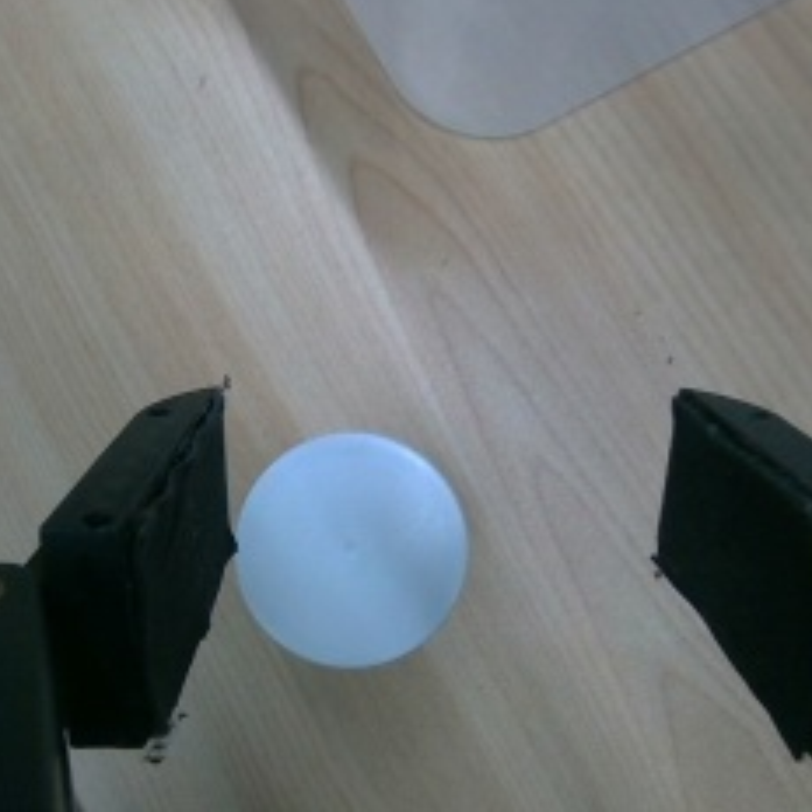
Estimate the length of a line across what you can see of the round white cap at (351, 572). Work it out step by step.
True size ≈ 4.3 cm
Edges: (351, 432), (351, 666)
Apparent size = 666 - 432 = 234 px
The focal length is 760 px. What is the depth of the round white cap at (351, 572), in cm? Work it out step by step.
Depth = focal length · true size / apparent size = 760 · 4.3 / 234 = 14.0 cm
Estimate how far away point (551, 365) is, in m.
0.19
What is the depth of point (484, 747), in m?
0.18
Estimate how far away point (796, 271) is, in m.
0.20
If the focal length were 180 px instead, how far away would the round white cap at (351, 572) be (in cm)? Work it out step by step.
Depth = focal length · true size / apparent size = 180 · 4.3 / 234 = 3.3 cm
